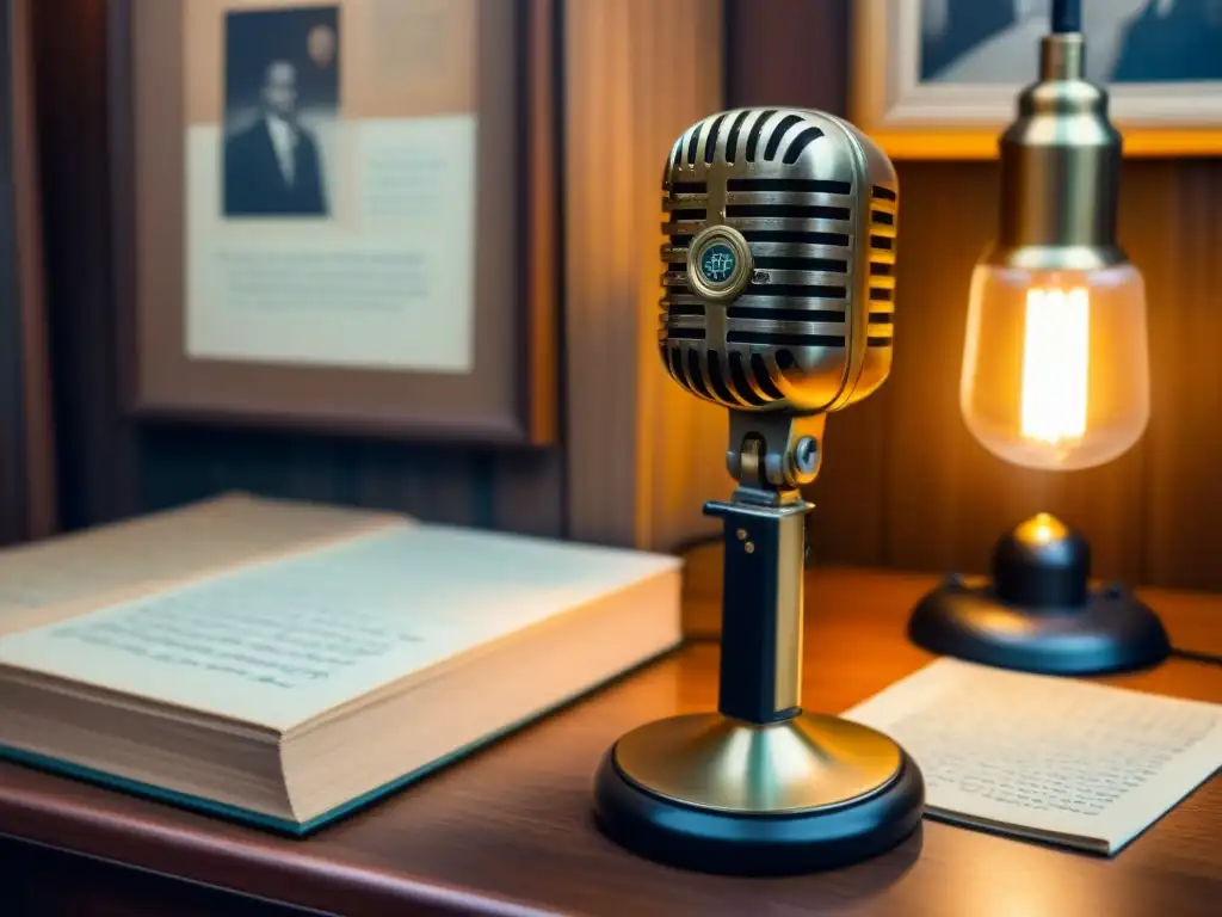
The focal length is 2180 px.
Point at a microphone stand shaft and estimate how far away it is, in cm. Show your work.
Position in the image: (760, 608)
Edge pixels: (760, 722), (763, 505)
Size in pixels = sqrt((763 - 760)^2 + (722 - 505)^2) = 217 px
True size ≈ 8.8 cm
Depth = focal length * true size / size in pixels = 2180 * 8.8 / 217 = 88.4 cm
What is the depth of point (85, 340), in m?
1.417
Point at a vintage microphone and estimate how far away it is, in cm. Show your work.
Position in the image: (777, 385)
Edge pixels: (753, 873), (783, 109)
Size in pixels = sqrt((783 - 753)^2 + (873 - 109)^2) = 765 px
True size ≈ 29.8 cm
Depth = focal length * true size / size in pixels = 2180 * 29.8 / 765 = 84.9 cm
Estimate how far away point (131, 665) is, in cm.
94.2
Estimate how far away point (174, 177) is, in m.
1.336
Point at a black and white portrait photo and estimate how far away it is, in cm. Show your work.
Position in the image: (278, 111)
Edge pixels: (271, 216), (287, 8)
Size in pixels = sqrt((287 - 271)^2 + (216 - 8)^2) = 209 px
True size ≈ 12.4 cm
Depth = focal length * true size / size in pixels = 2180 * 12.4 / 209 = 129.3 cm
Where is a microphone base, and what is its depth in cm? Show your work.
Position in the image: (758, 794)
Edge pixels: (594, 792), (924, 797)
Size in pixels = sqrt((924 - 594)^2 + (797 - 792)^2) = 330 px
True size ≈ 13.1 cm
Depth = focal length * true size / size in pixels = 2180 * 13.1 / 330 = 86.5 cm
